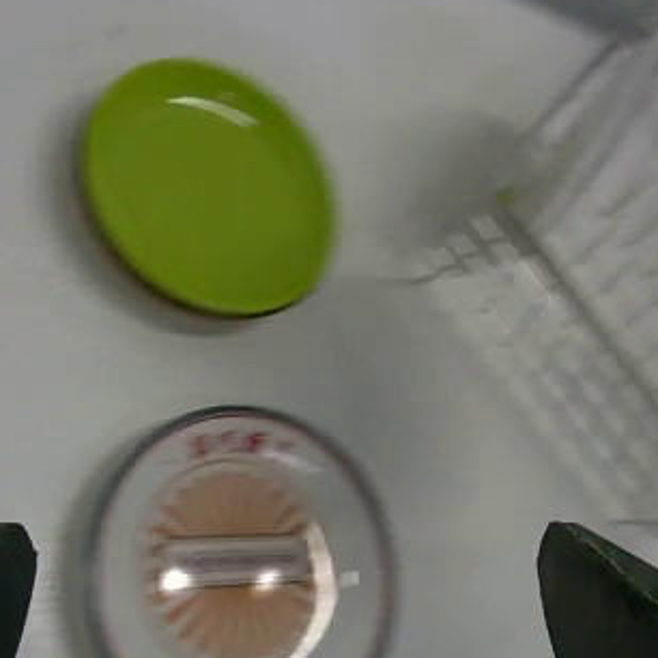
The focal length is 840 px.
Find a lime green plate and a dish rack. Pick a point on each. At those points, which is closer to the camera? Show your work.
Lime green plate: pixel (209, 190), depth ≈ 46.9 cm
Dish rack: pixel (635, 297), depth ≈ 69.1 cm
Compare the depths: 46.9 < 69.1
Answer: lime green plate
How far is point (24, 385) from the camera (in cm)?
40.6
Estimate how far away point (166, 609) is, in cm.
41.3
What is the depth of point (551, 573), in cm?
14.2
